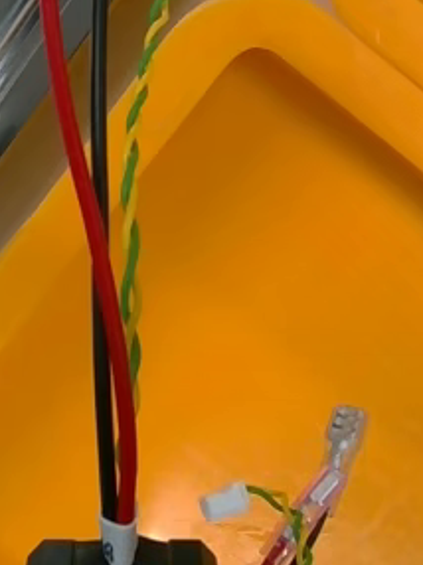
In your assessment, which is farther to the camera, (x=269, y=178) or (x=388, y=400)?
(x=388, y=400)

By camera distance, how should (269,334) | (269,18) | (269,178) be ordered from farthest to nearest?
1. (269,334)
2. (269,178)
3. (269,18)

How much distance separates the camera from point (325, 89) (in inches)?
7.56

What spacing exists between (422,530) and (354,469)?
3.7 centimetres

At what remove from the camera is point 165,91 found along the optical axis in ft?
0.63

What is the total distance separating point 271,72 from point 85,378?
134 mm

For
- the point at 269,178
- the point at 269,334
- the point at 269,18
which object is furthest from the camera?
the point at 269,334

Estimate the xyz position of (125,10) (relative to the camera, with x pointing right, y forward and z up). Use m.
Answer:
(-0.028, 0.248, 0.090)

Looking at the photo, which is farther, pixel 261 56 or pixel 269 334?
pixel 269 334

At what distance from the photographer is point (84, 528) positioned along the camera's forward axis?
0.33m

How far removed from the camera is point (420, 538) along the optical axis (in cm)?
32.3

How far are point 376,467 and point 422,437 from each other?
21 mm

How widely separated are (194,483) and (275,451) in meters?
0.04

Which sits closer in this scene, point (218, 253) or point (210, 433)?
point (218, 253)

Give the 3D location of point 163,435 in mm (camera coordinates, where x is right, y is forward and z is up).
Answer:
(-19, 310, -58)

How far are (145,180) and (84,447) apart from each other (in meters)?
0.11

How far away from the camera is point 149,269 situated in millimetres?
284

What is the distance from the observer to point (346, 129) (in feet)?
0.85

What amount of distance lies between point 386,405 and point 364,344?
2.6 centimetres

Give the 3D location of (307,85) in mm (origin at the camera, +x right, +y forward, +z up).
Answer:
(24, 196, 50)

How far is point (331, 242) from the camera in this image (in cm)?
27.8

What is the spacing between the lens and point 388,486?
0.32 m

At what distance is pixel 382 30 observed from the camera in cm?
18.6
